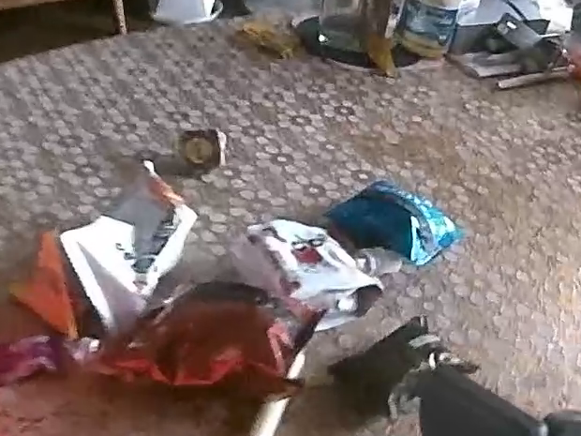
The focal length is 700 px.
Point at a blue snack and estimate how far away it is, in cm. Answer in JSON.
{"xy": [388, 218], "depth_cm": 44.2}
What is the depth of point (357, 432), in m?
0.347
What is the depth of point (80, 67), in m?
0.661
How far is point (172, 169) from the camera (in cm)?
53.3
